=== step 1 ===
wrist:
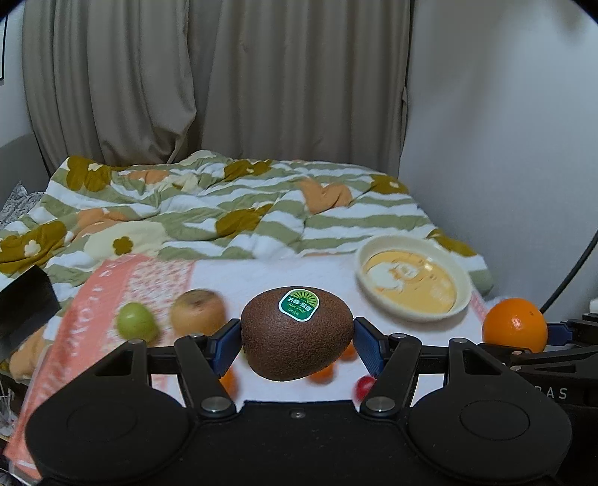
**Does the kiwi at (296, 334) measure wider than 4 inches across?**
nope

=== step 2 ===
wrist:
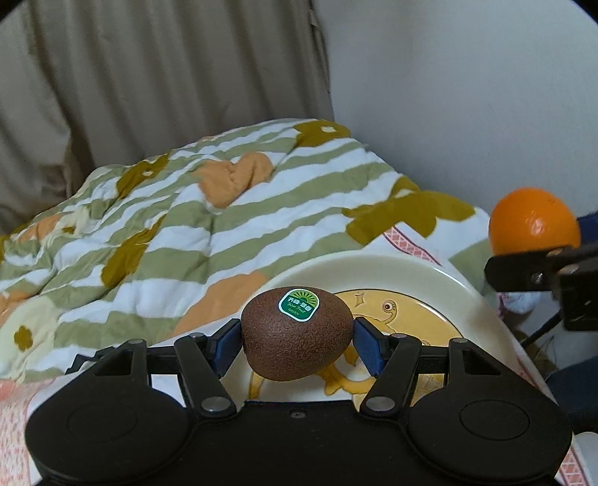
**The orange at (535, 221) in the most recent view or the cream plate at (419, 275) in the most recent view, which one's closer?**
the orange

